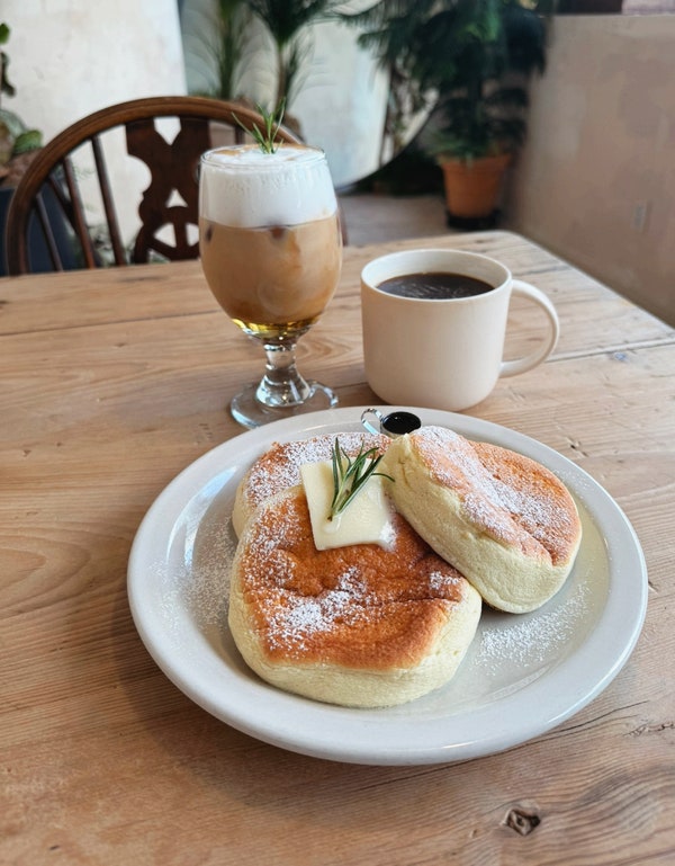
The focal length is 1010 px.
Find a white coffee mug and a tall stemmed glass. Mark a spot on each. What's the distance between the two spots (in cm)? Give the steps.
White coffee mug: pixel (442, 330), depth ≈ 63.1 cm
Tall stemmed glass: pixel (271, 262), depth ≈ 63.5 cm
Offset in the image plane ≈ 11.5 cm
Depth offset = 63.5 − 63.1 = 0.4 cm
Distance = √(offset in the image plane² + depth offset²) = √(11.5² + 0.4²) = 11.5 cm
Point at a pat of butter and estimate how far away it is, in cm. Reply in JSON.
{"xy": [353, 516], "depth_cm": 47.2}
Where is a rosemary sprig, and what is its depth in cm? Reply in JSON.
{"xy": [351, 475], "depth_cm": 49.3}
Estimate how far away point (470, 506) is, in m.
0.473
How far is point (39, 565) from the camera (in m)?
0.549
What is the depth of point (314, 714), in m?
0.426
